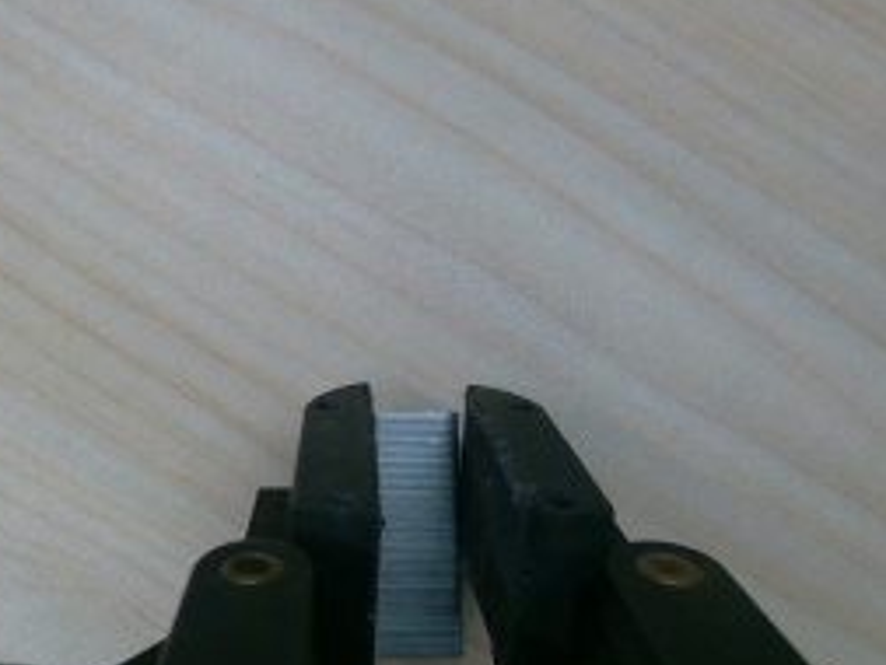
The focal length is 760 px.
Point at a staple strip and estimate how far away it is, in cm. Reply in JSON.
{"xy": [418, 537], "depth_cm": 9.0}
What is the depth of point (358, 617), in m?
0.074
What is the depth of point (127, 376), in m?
0.119
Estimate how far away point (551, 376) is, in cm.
11.9
